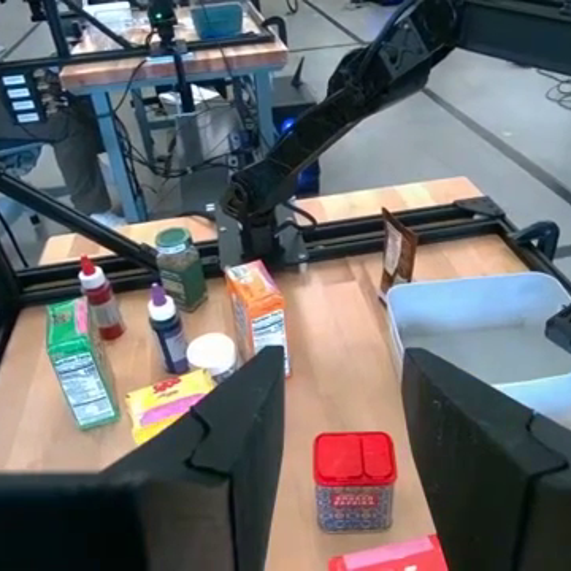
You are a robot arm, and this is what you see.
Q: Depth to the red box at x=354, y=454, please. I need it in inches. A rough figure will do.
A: Around 16 in.
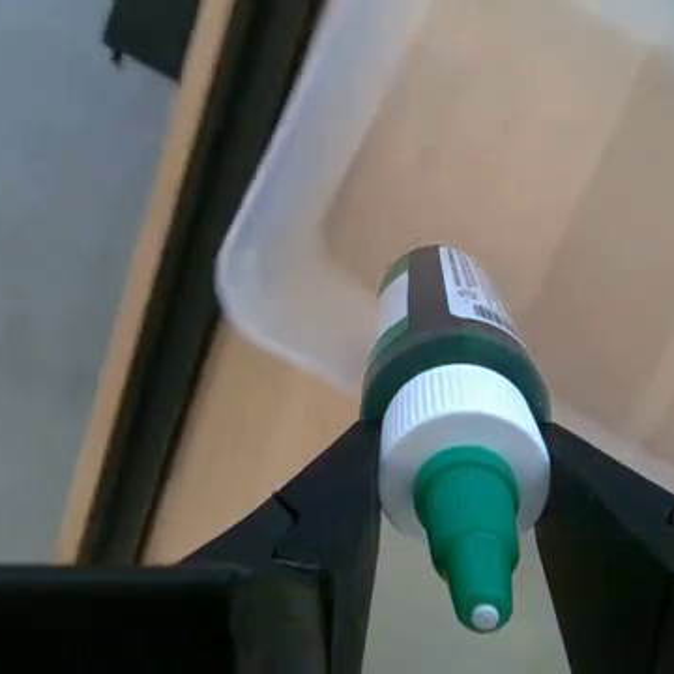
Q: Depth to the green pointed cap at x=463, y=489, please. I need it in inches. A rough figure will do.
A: Around 3 in.
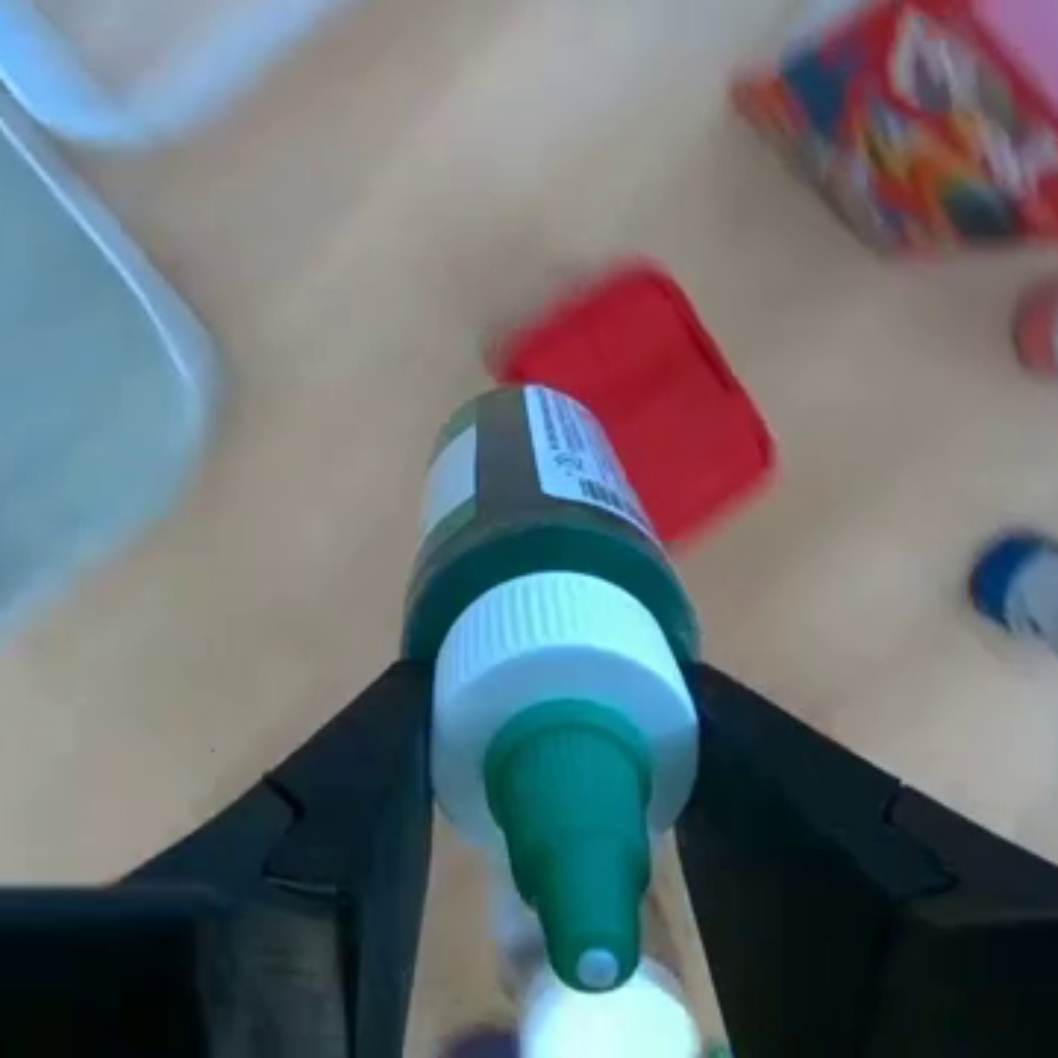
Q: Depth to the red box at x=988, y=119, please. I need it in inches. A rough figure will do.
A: Around 8 in.
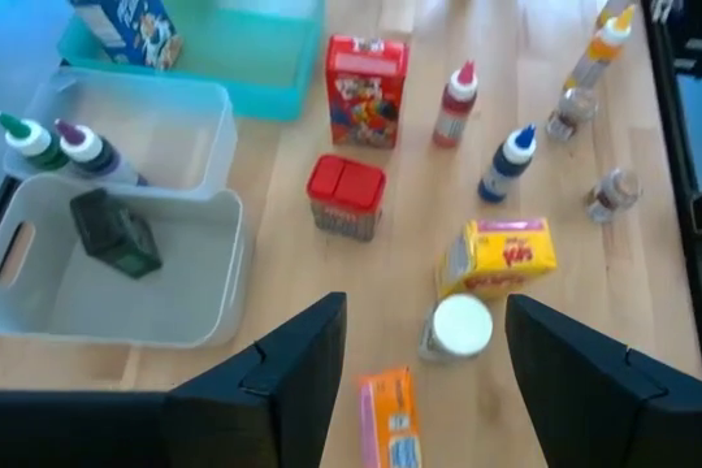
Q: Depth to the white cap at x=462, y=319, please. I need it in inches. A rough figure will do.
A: Around 12 in.
